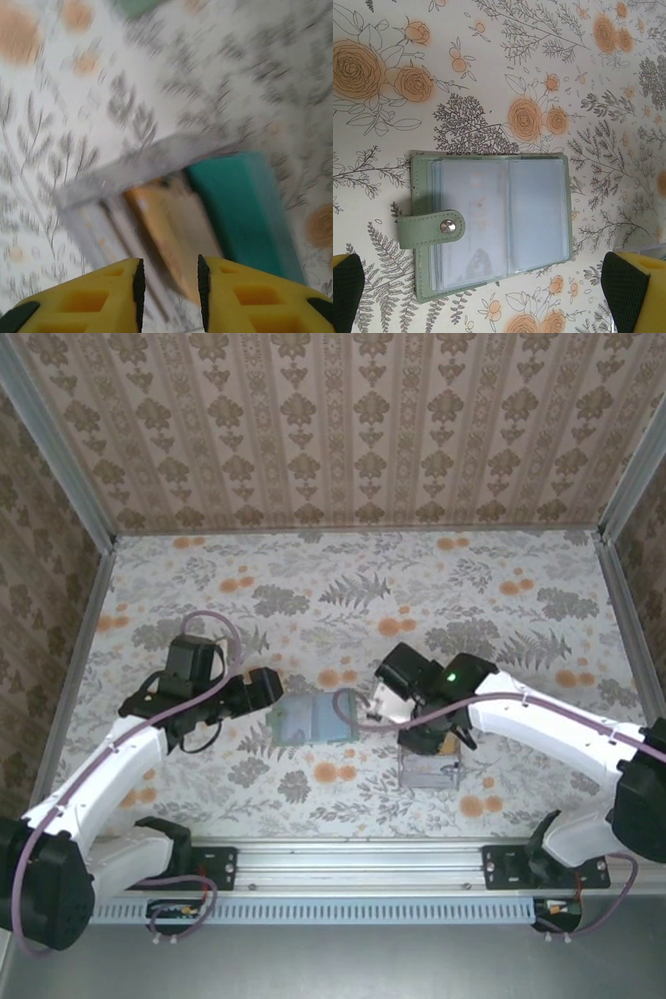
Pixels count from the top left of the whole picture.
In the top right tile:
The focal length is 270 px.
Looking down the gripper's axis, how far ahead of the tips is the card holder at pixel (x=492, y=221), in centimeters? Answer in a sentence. For the fingertips to be even with the card holder at pixel (x=492, y=221), the arm must advance 10.7 centimeters.
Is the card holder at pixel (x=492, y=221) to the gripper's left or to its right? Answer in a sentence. Aligning the TCP with the card holder at pixel (x=492, y=221) requires a shift to the right.
